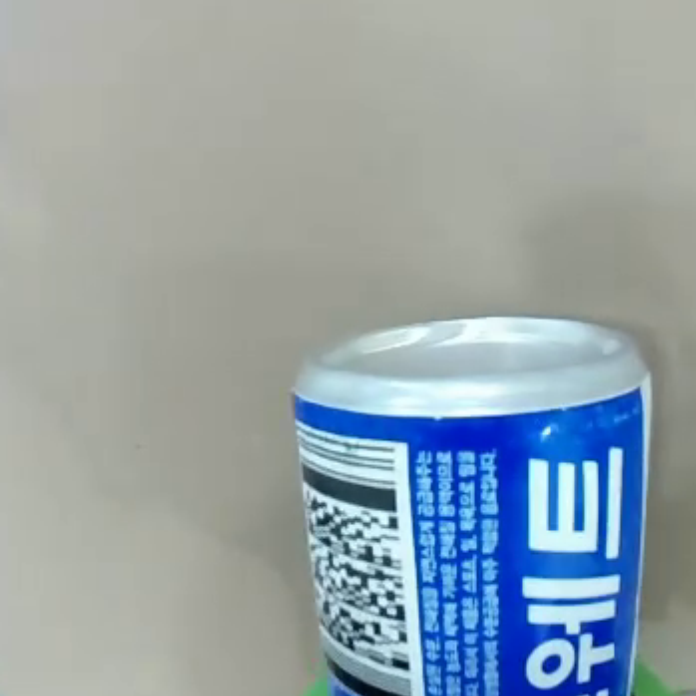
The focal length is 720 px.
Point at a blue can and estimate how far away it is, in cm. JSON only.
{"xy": [473, 451], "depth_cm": 8.2}
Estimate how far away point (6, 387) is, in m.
0.17
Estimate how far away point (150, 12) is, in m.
0.13
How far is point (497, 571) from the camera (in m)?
0.09
